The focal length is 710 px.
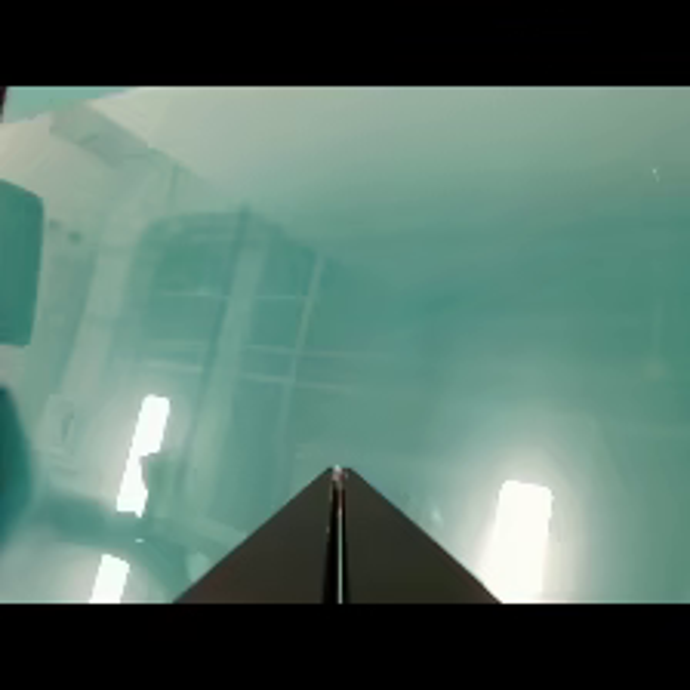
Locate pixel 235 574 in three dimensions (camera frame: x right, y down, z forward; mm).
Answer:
(-10, 30, 112)

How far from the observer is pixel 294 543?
124 mm

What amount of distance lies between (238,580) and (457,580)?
0.112 ft

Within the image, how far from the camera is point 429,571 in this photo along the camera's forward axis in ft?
0.37

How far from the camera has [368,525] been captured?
5.29 inches

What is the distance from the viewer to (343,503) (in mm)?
149

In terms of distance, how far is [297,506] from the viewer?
0.14 meters

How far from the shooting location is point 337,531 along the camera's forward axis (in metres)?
0.15

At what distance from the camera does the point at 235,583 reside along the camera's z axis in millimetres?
109

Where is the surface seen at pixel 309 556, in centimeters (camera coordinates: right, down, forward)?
(0.2, 2.9, 12.0)

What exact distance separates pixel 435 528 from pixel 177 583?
21.2cm

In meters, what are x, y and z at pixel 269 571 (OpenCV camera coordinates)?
(-0.005, 0.030, 0.113)

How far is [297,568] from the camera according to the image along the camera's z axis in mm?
115

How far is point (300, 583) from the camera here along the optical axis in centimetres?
11.0

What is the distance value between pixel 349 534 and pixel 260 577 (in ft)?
0.12
